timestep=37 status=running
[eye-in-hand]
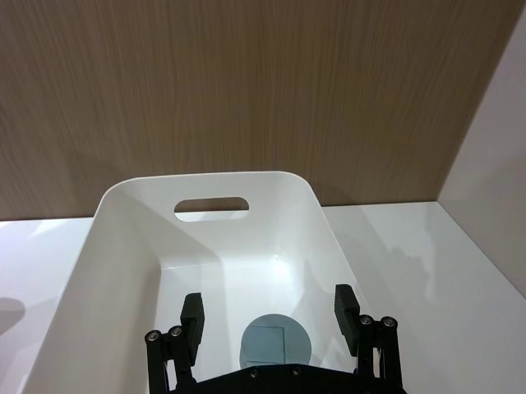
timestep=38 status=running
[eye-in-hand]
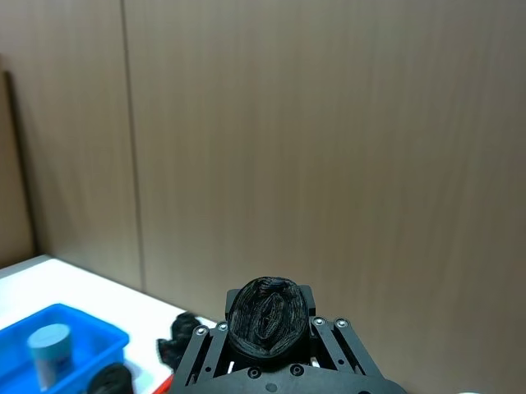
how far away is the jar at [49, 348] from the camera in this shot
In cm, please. about 42.6 cm
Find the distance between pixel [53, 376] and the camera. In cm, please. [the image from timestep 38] about 43.6 cm
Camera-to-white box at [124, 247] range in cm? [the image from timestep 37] about 30.9 cm
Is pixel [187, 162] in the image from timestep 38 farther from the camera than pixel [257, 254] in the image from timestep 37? yes
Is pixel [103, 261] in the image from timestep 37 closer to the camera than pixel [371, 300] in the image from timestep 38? yes
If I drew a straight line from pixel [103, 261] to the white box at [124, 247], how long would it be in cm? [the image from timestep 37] about 4.4 cm
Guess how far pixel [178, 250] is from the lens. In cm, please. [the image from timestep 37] about 36.2 cm
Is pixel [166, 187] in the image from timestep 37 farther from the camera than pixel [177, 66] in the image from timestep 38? no
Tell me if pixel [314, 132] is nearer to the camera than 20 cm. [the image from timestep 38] no
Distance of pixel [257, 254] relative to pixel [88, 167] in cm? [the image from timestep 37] about 23.5 cm
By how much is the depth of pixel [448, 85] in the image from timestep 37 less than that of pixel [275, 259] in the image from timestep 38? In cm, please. 14.9 cm
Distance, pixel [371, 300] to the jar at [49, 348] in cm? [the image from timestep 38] about 44.2 cm
